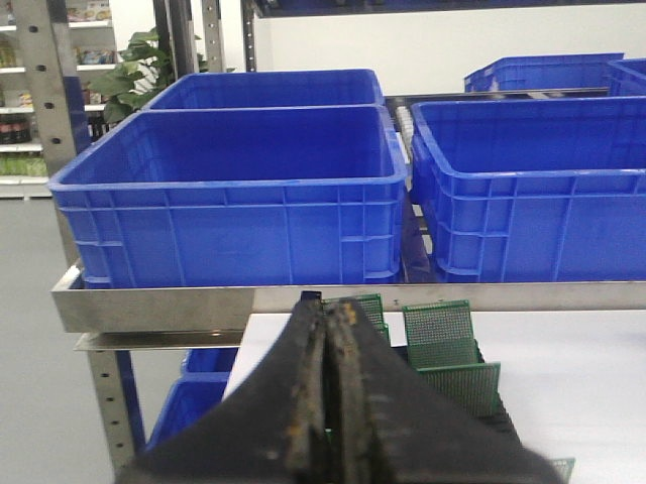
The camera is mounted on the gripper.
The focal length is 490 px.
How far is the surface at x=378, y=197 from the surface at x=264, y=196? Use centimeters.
13.1 centimeters.
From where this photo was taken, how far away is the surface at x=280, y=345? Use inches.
3.9 inches.
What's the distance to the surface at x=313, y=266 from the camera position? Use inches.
24.6 inches.
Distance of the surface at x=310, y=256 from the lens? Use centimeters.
61.8 centimeters.
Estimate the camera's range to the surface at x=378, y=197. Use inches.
22.5 inches.
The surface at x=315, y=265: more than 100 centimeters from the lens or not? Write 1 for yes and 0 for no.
0
